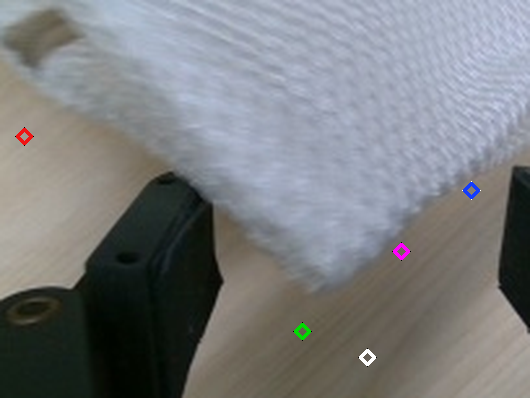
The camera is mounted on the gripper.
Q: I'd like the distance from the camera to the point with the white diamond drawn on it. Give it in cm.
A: 15.7cm
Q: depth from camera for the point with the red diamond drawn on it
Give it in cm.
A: 17.8cm
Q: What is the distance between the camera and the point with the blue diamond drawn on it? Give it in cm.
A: 16.8cm
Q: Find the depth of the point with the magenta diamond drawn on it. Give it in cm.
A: 16.5cm
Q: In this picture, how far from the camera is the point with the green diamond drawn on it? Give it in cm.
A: 16.0cm
